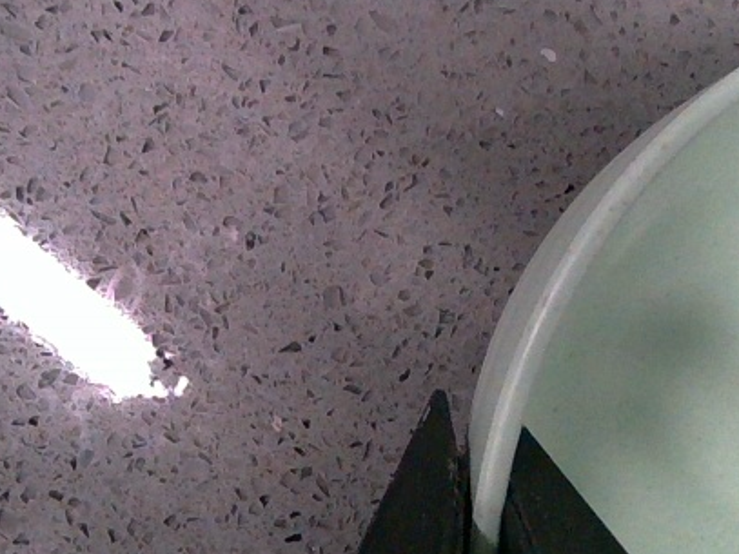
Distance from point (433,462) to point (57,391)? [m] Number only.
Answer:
0.075
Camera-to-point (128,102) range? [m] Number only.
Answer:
0.124
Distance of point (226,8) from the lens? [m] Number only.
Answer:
0.125
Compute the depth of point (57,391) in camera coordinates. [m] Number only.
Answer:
0.127
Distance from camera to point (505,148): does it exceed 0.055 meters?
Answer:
Yes
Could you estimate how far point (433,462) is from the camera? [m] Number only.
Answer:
0.083
